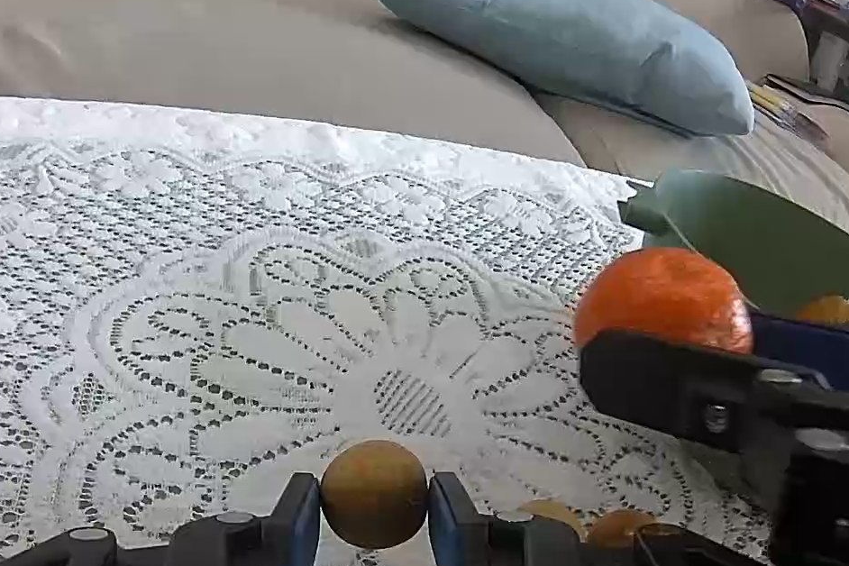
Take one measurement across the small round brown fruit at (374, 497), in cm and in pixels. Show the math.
Actual span ≈ 2.5 cm
Endpoints: (374, 440), (374, 550)
Apparent span = 550 − 440 = 110 px
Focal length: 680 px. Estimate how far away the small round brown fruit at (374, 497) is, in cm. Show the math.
Depth = focal length × actual span ÷ apparent span = 680 × 2.5 ÷ 110 = 15.5 cm
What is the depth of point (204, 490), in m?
0.193
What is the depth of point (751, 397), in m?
0.101
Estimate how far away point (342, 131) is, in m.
0.452
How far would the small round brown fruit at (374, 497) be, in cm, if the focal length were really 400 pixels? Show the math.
Depth = focal length × actual span ÷ apparent span = 400 × 2.5 ÷ 110 = 9.1 cm
